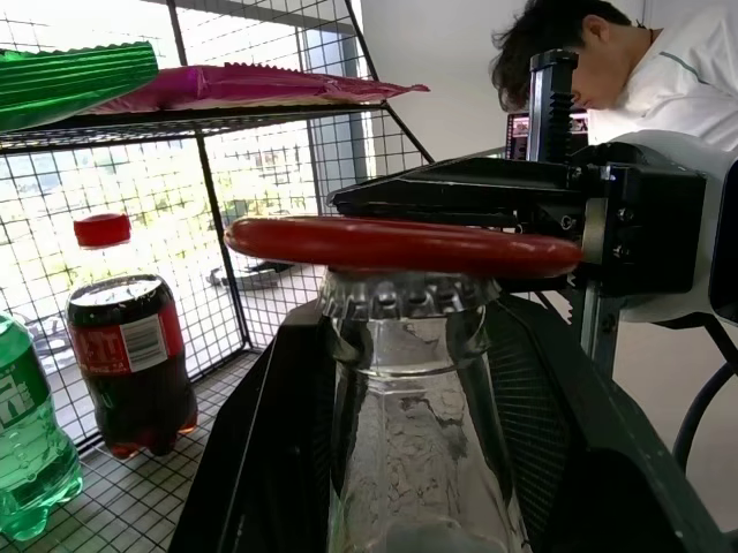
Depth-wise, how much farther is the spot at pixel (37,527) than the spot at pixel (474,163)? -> Roughly 13.3 centimeters.
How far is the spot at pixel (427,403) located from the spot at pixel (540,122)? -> My estimate is 10.3 centimeters.
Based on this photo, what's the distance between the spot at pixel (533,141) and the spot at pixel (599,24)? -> My estimate is 96.8 centimeters.
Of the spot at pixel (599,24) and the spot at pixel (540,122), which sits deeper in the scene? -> Probably the spot at pixel (599,24).
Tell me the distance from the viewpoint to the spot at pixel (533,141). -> I'd say 14.3 centimeters.
